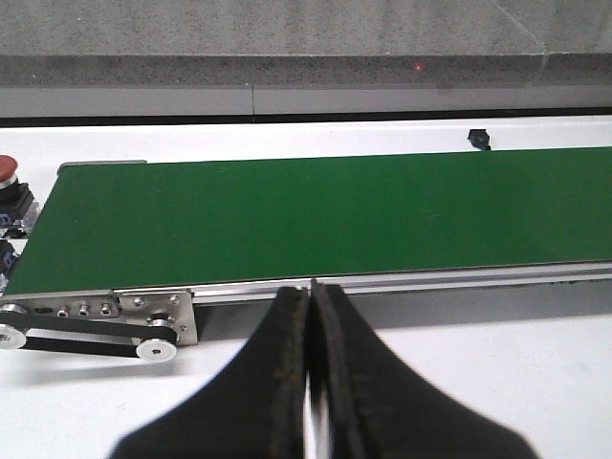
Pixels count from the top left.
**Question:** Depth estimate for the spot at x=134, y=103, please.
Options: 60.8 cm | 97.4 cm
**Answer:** 60.8 cm

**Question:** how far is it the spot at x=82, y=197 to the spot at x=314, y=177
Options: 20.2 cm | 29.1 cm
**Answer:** 20.2 cm

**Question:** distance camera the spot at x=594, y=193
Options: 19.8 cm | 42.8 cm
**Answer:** 42.8 cm

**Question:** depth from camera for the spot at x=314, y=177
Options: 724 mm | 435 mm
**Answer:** 435 mm

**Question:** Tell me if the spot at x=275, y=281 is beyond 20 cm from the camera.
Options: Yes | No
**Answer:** Yes

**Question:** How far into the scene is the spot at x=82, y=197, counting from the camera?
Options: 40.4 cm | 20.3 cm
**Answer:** 40.4 cm

